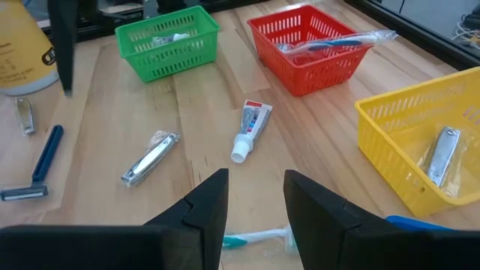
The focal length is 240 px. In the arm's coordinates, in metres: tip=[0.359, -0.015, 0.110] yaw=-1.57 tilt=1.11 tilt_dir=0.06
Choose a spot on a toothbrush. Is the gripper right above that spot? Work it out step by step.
Toothbrush: at (255, 239)
Where the gripper would land: (267, 261)
Error right in the picture ≈ -0.009 m
Error up in the picture ≈ 0.015 m
Picture right, in the arm's axes = (cos(yaw), sin(yaw)) = (cos(-1.57), sin(-1.57)) = (0.001, -1.000)
Picture up, in the arm's axes = (-sin(yaw), cos(yaw)) = (1.000, 0.001)
Move = error right · picture right + error up · picture up = -0.009 · (0.001, -1.000) + 0.015 · (1.000, 0.001) = (0.015, 0.009) m
Target = tip + move = (0.359, -0.015) + (0.015, 0.009) = (0.374, -0.006) m
Length of the move = √(0.015² + 0.009²) = 0.017 m
Lined up (within 0.02 m)? 0.017 < 0.02, so yes
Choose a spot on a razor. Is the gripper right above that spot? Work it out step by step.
Razor: at (41, 160)
Where the gripper would land: (267, 261)
Error right in the picture ≈ -0.259 m
Error up in the picture ≈ 0.113 m
Picture right, in the arm's axes = (cos(yaw), sin(yaw)) = (cos(-1.57), sin(-1.57)) = (0.001, -1.000)
Picture up, in the arm's axes = (-sin(yaw), cos(yaw)) = (1.000, 0.001)
Move = error right · picture right + error up · picture up = -0.259 · (0.001, -1.000) + 0.113 · (1.000, 0.001) = (0.113, 0.259) m
Target = tip + move = (0.359, -0.015) + (0.113, 0.259) = (0.472, 0.244) m
Length of the move = √(0.113² + 0.259²) = 0.283 m
Lined up (within 0.02 m)? 0.283 ≥ 0.02, so no
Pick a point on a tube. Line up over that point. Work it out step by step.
Tube: at (247, 130)
Where the gripper would land: (267, 261)
Error right in the picture ≈ -0.012 m
Error up in the picture ≈ 0.129 m
Picture right, in the arm's axes = (cos(yaw), sin(yaw)) = (cos(-1.57), sin(-1.57)) = (0.001, -1.000)
Picture up, in the arm's axes = (-sin(yaw), cos(yaw)) = (1.000, 0.001)
Move = error right · picture right + error up · picture up = -0.012 · (0.001, -1.000) + 0.129 · (1.000, 0.001) = (0.129, 0.012) m
Target = tip + move = (0.359, -0.015) + (0.129, 0.012) = (0.488, -0.003) m
Length of the move = √(0.129² + 0.012²) = 0.130 m
Lined up to begin with (within 0.02 m)? 0.130 ≥ 0.02, so no
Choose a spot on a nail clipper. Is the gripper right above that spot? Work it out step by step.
Nail clipper: at (151, 159)
Where the gripper would land: (267, 261)
Error right in the picture ≈ -0.121 m
Error up in the picture ≈ 0.104 m
Picture right, in the arm's axes = (cos(yaw), sin(yaw)) = (cos(-1.57), sin(-1.57)) = (0.001, -1.000)
Picture up, in the arm's axes = (-sin(yaw), cos(yaw)) = (1.000, 0.001)
Move = error right · picture right + error up · picture up = -0.121 · (0.001, -1.000) + 0.104 · (1.000, 0.001) = (0.104, 0.121) m
Target = tip + move = (0.359, -0.015) + (0.104, 0.121) = (0.463, 0.106) m
Length of the move = √(0.104² + 0.121²) = 0.160 m
Lined up (within 0.02 m)? 0.160 ≥ 0.02, so no
